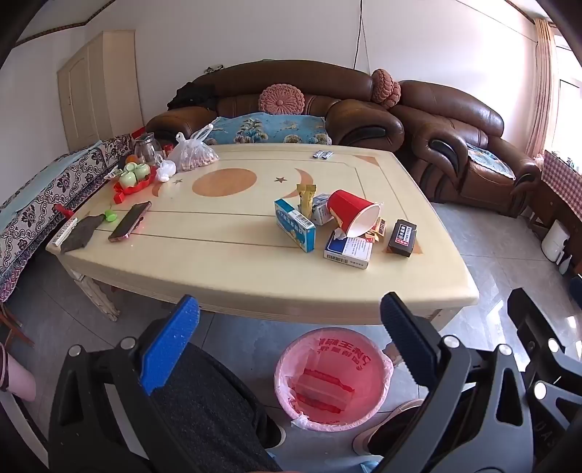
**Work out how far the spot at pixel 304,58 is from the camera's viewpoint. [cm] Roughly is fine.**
160 centimeters

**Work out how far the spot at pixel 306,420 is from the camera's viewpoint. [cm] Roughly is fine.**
33 centimeters

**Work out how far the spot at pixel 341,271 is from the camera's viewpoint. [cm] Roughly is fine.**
39 centimeters

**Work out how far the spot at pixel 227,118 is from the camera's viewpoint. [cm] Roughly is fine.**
167 centimeters

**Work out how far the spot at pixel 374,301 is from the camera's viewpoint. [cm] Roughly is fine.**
34 centimeters

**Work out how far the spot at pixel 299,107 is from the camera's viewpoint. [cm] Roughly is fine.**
155 centimeters

